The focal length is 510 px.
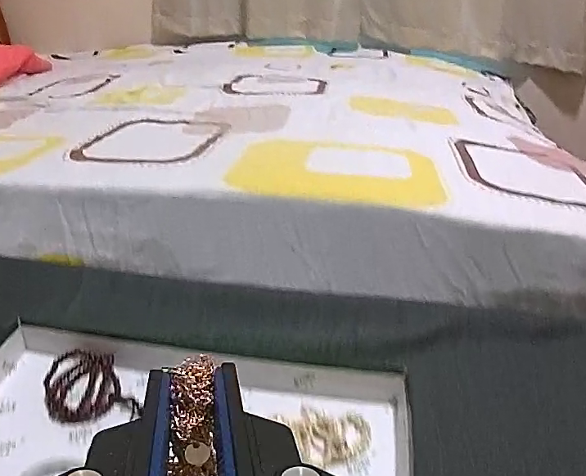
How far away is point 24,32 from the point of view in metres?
1.92

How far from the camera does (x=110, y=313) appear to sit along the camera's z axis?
1.562 feet

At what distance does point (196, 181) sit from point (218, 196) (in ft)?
0.16

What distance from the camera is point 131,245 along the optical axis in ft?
1.84

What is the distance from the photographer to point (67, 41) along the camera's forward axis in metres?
1.92

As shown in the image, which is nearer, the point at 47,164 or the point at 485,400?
the point at 485,400

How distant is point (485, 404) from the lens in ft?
1.25

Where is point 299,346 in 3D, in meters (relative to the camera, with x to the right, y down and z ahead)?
(0.008, 0.096, 0.442)

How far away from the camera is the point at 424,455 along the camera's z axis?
331 mm

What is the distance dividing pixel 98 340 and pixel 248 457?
1.097 ft

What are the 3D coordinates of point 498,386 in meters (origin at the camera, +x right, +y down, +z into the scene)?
(0.183, 0.124, 0.399)

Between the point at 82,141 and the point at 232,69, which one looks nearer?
the point at 82,141

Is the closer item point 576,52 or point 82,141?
point 82,141

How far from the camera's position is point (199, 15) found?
1.76 meters

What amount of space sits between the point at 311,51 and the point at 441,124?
0.94 meters

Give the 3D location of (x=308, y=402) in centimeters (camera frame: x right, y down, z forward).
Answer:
(1.5, 12.4, 36.7)

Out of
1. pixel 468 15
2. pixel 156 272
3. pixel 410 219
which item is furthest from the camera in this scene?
pixel 468 15

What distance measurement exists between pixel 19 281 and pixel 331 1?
150.9cm

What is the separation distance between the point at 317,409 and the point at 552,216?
0.36 meters

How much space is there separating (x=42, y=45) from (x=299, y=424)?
2.19m

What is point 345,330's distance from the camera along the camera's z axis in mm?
464

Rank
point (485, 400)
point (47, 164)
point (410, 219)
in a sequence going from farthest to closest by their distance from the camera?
1. point (47, 164)
2. point (410, 219)
3. point (485, 400)

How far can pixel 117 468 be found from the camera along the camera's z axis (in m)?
0.07
